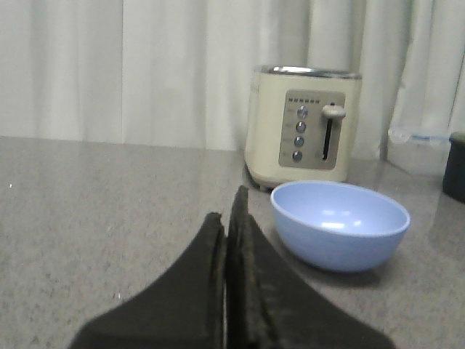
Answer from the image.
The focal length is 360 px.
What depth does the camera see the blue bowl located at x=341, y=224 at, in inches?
16.2
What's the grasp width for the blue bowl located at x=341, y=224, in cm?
11.5
